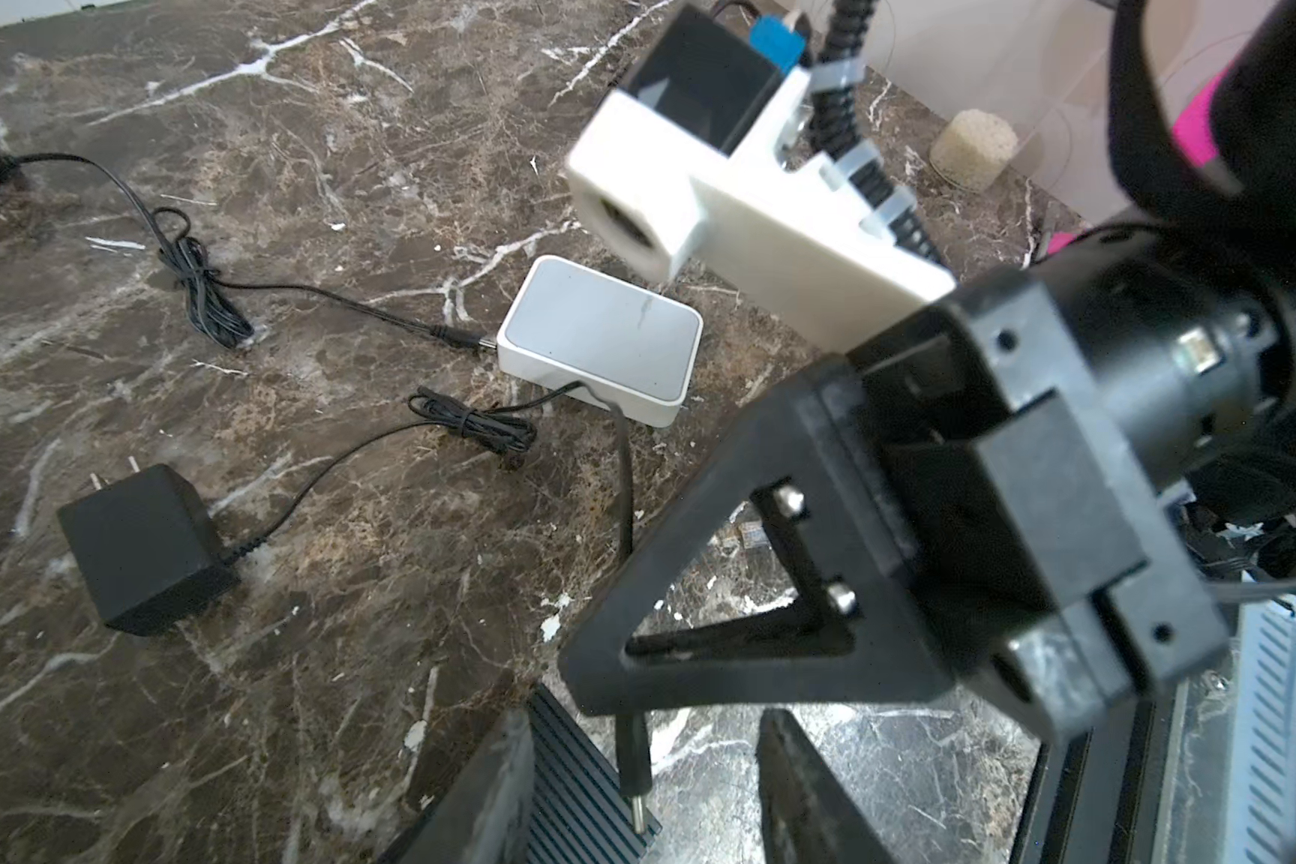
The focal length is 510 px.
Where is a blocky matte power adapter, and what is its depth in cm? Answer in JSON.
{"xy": [139, 529], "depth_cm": 18.9}
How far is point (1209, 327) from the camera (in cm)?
9.7
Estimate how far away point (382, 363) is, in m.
0.266
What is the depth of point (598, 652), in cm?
11.4
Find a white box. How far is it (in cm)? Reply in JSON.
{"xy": [589, 329], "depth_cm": 27.7}
